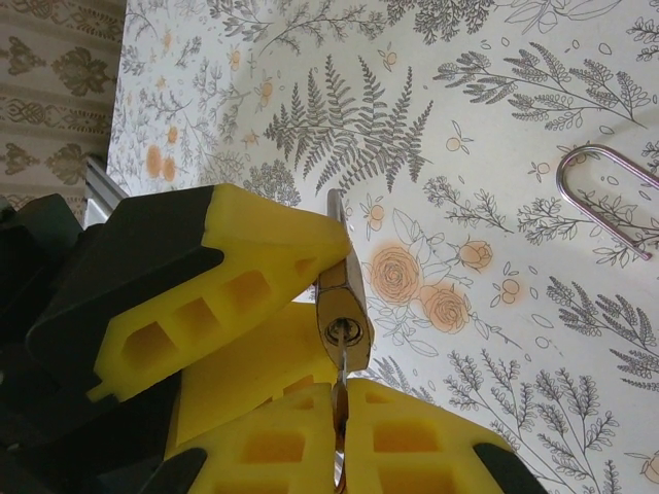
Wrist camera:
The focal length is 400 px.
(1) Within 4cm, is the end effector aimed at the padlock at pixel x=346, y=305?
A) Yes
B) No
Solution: A) Yes
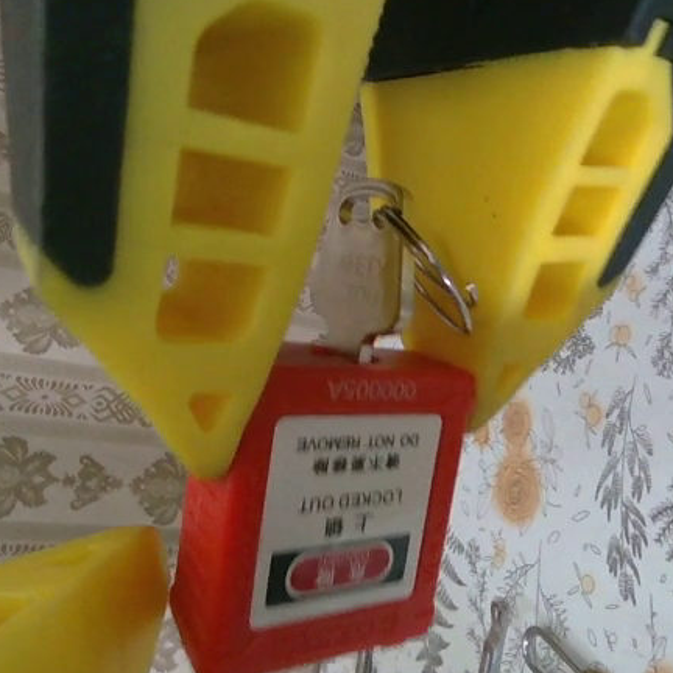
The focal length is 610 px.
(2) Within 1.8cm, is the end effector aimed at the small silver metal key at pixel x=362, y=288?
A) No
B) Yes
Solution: A) No
